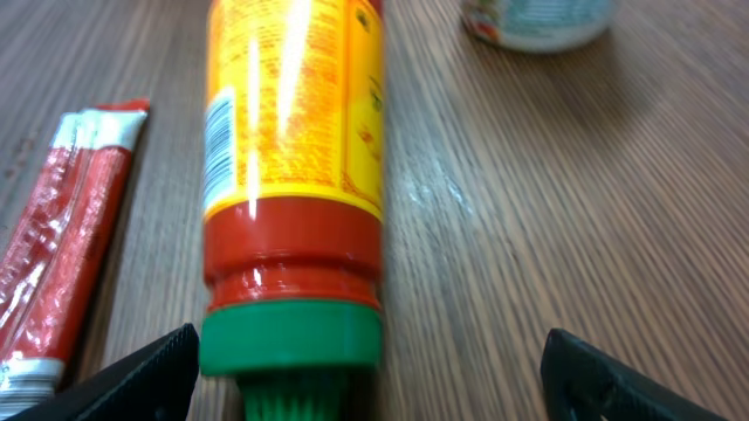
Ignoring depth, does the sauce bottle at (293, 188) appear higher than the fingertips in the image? yes
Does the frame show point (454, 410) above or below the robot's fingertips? below
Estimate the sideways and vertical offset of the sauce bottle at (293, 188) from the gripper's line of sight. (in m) left: 0.02, up: 0.04
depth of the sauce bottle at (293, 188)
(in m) 0.08
